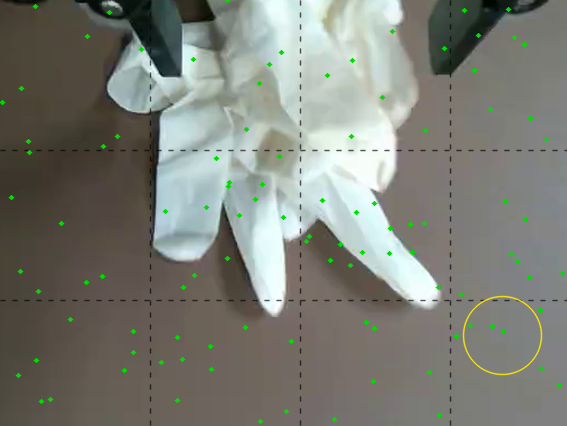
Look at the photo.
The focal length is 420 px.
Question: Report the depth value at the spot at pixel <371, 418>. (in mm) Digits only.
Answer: 149

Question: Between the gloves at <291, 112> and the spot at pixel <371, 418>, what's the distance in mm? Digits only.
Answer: 114

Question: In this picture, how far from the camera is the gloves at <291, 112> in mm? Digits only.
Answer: 154

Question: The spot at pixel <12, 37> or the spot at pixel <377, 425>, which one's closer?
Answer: spot at pixel <377, 425>

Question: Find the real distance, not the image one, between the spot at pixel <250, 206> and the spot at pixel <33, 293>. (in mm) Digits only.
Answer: 95

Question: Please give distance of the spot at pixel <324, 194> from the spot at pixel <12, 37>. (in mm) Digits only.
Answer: 160

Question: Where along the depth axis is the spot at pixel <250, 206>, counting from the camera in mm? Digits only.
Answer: 161

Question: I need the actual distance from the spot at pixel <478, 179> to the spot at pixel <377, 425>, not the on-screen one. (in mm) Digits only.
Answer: 99

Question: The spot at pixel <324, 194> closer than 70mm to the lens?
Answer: no

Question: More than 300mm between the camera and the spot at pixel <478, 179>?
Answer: no

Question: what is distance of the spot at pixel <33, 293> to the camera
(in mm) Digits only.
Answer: 166

